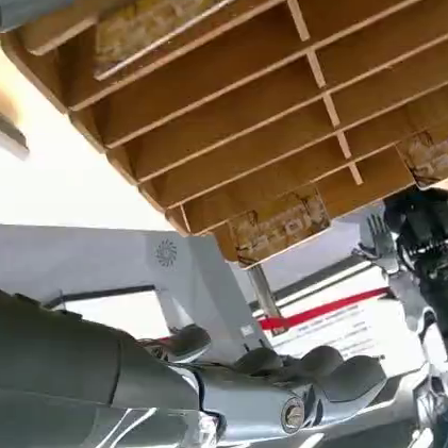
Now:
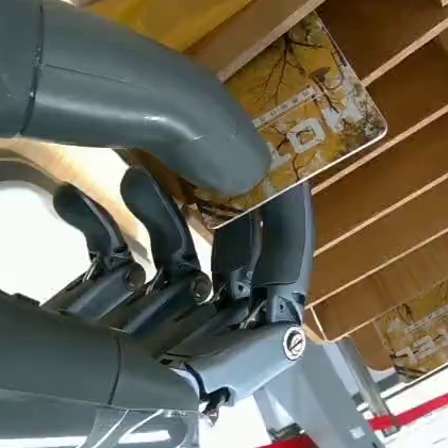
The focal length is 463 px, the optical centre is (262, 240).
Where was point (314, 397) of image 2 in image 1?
[210, 297]
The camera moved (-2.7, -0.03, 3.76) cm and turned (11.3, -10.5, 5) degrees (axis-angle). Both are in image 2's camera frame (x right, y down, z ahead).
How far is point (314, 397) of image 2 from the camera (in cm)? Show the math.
In image 1: (210, 297)
Lens distortion: small
Without the rotation = (210, 297) rotated by (-11.3, 10.5, -5) degrees = (304, 394)
Disparity in x = 304 - 314 = -10 px
Pixels from centre = 304 - 262 = 42 px
Depth = (focal length * move right - pixels from centre * move ahead) / disparity = (463 * (-2.7) - 42 * 3.76) / (-10) = (-1250.1 - 157.92) / (-10) = -1408.02 / (-10) = 140.8 cm
